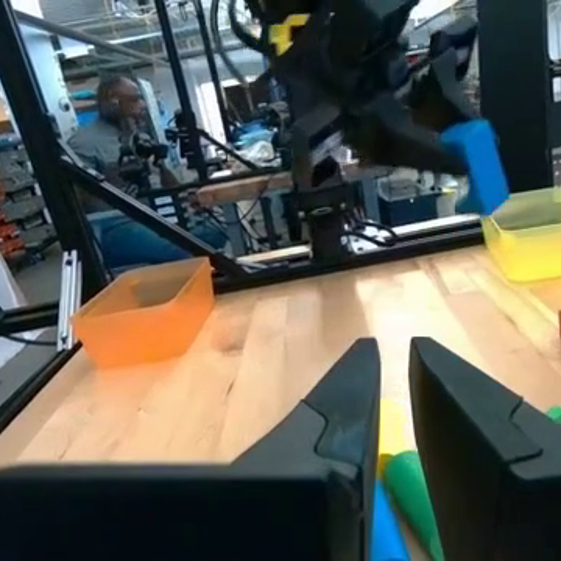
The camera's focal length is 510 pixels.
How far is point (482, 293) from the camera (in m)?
0.597
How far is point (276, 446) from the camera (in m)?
0.063
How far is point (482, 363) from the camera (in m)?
0.455
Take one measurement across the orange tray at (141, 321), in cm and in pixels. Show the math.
Real span ≈ 18.0 cm
Edge pixels: (73, 328), (212, 303)
Apparent span = sqrt((212 - 73)^2 + (328 - 303)^2) = 141 px
